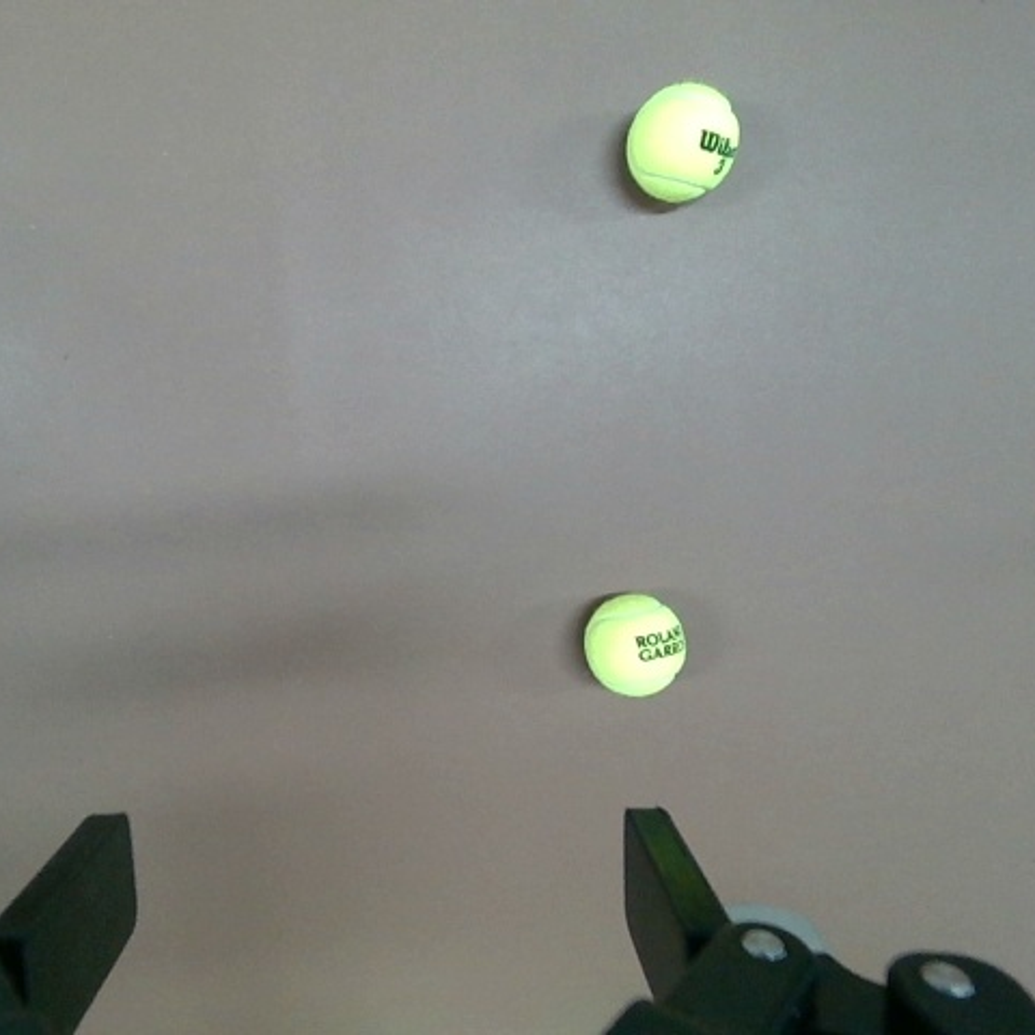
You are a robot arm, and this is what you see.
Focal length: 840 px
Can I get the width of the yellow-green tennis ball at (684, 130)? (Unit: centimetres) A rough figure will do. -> 6 cm.
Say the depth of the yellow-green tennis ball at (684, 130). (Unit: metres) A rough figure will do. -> 0.49 m.
